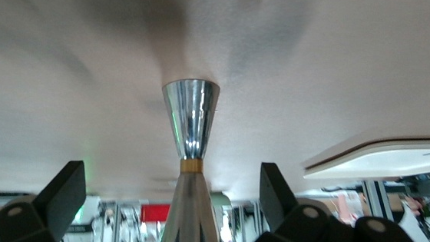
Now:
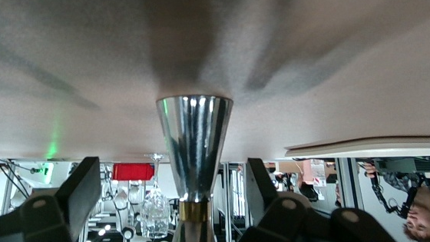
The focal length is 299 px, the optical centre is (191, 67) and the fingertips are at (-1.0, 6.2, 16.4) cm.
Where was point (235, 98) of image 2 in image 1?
[221, 84]
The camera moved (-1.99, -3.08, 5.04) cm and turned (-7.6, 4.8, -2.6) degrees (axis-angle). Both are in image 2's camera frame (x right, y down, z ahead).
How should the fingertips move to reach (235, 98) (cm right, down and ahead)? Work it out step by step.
Match in image 1: (221, 84)
Lens distortion: small
Without the rotation = (221, 84) rotated by (7.6, -4.8, 2.6) degrees = (196, 45)
Disparity in y = 45 - 98 = -53 px
Pixels from centre = 45 - 67 = -22 px
Depth = (focal length * move down - pixels from centre * move ahead) / disparity = (299 * (-3.08) - (-22) * 5.04) / (-53) = (-920.92 - (-110.88)) / (-53) = -810.04 / (-53) = 15.3 cm
Right of the camera = (x - centre x) * depth / focal length = (235 - 191) * 15.3 / 299 = 2.3 cm
Down from the camera = (y - centre y) * depth / focal length = (98 - 67) * 15.3 / 299 = 1.6 cm
From the fingertips = (right, down, depth) - fingertips = (2.3, 1.6, 15.3) - (-1.0, 6.2, 16.4) = (3.3, -4.6, -1.1) cm
If I closed now, would that point be between the fingertips? no
